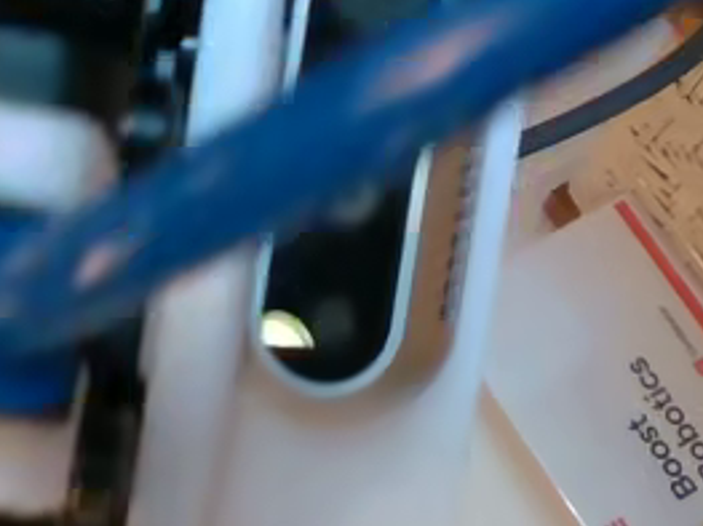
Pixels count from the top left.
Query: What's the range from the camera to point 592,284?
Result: ~155.9 centimeters
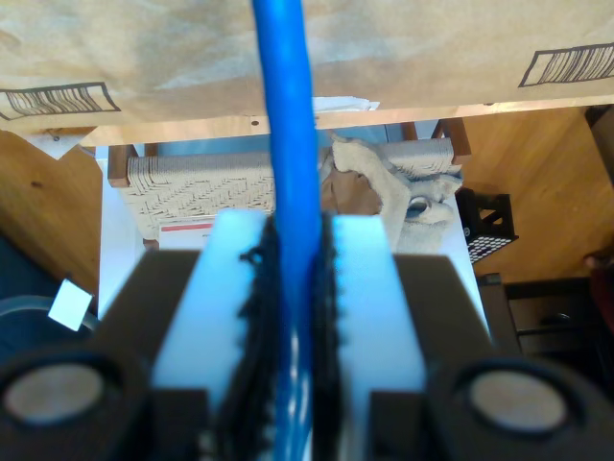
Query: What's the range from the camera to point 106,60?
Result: ~33.3 centimeters
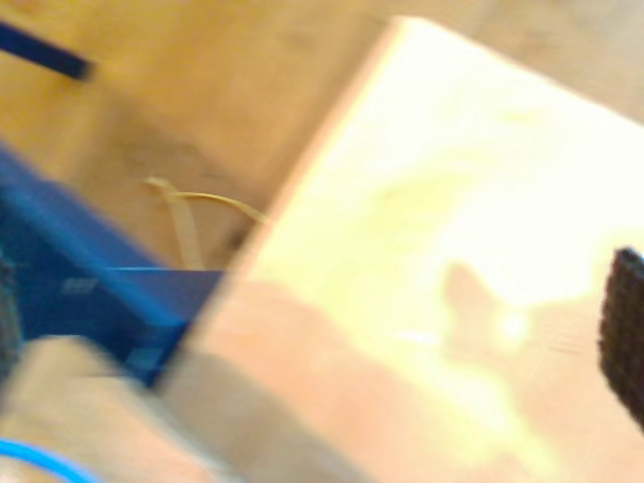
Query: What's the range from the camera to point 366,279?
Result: ~33.6 centimeters
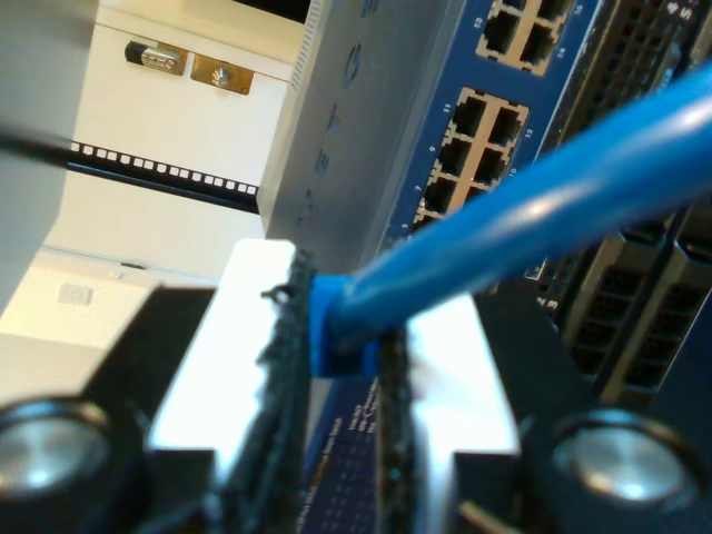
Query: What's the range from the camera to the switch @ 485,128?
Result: ~23.8 centimeters
